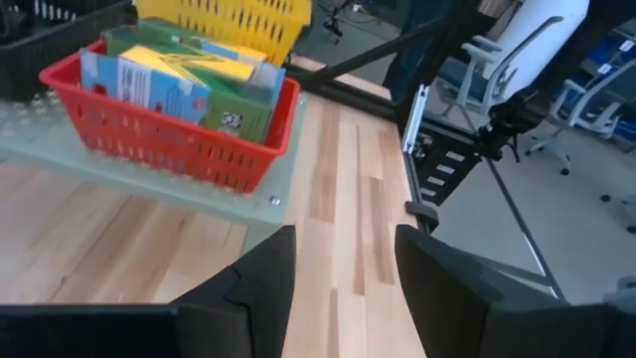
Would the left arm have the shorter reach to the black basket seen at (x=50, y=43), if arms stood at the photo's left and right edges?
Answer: yes
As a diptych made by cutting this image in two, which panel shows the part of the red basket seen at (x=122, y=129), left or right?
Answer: left
